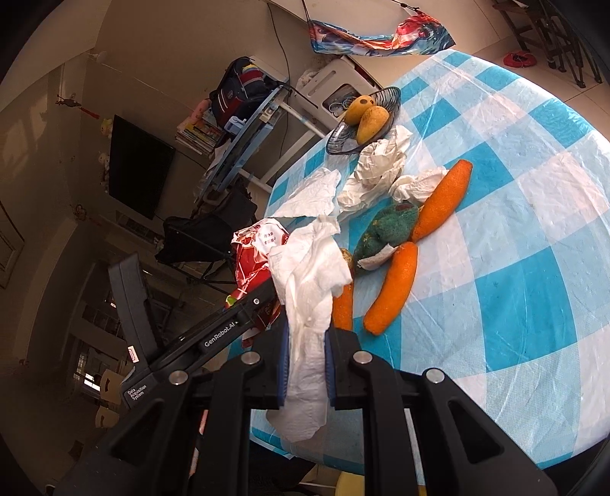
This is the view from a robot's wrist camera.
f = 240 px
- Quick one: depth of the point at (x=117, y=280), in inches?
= 5.0
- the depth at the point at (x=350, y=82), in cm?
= 90.3
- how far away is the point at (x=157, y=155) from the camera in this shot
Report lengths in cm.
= 157.8
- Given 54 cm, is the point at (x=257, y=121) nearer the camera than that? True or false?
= False.
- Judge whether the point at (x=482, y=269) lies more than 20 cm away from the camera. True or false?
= False.
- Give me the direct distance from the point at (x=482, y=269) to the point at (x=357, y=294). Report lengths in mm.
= 102
